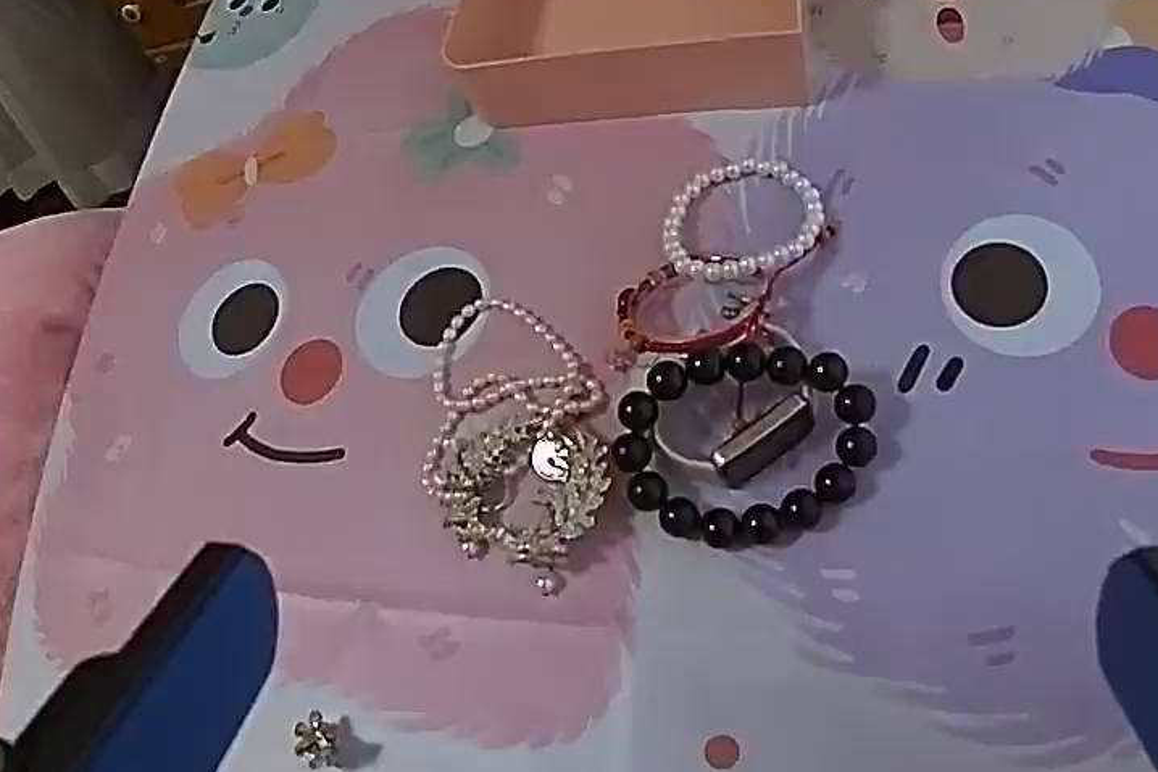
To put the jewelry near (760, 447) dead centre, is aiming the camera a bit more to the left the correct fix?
no
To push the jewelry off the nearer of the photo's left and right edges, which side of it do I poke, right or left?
left
